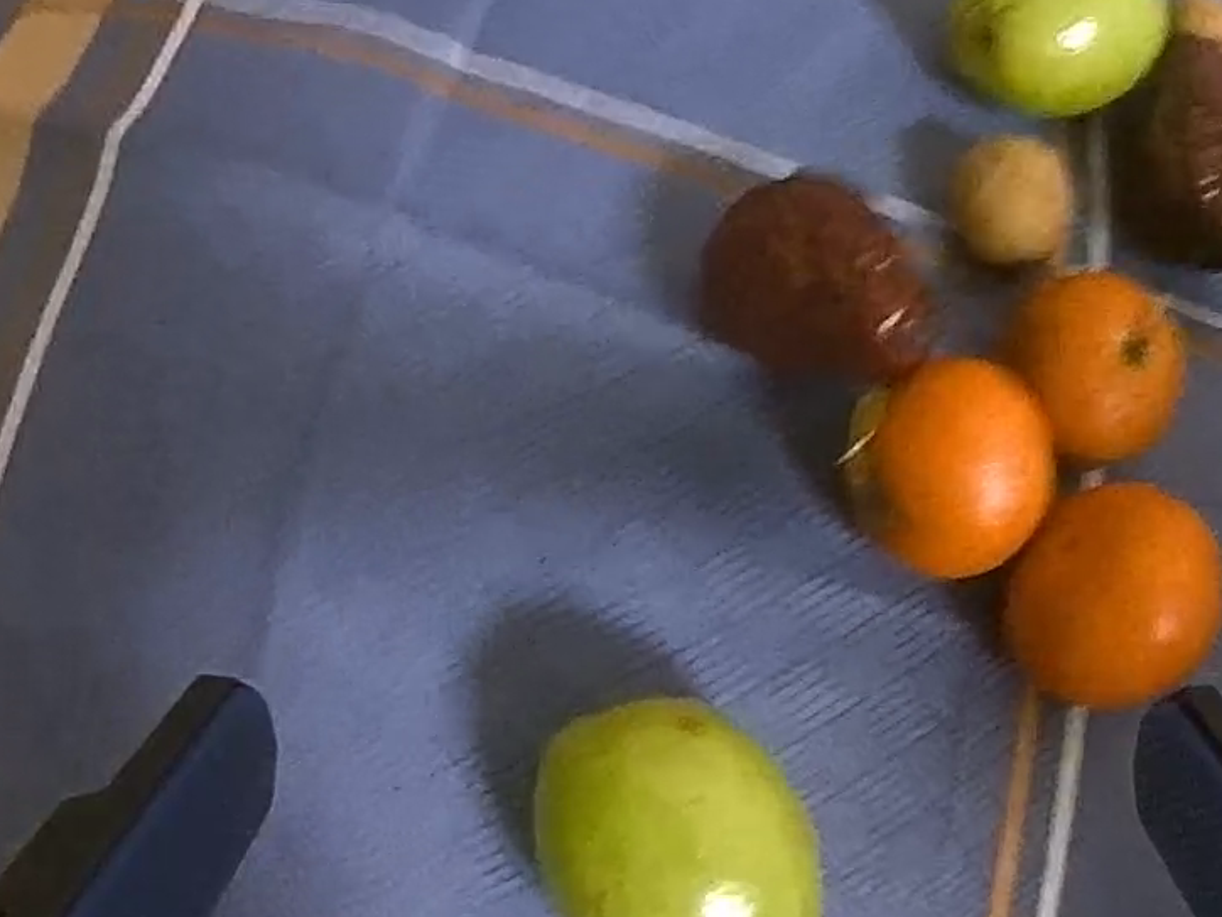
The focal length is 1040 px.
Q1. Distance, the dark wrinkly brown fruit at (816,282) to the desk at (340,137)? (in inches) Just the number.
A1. 3.8

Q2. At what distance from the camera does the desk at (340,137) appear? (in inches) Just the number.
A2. 7.4

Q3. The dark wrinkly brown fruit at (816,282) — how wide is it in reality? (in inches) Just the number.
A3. 1.6

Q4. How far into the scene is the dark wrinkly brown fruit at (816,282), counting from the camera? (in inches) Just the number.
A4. 6.3

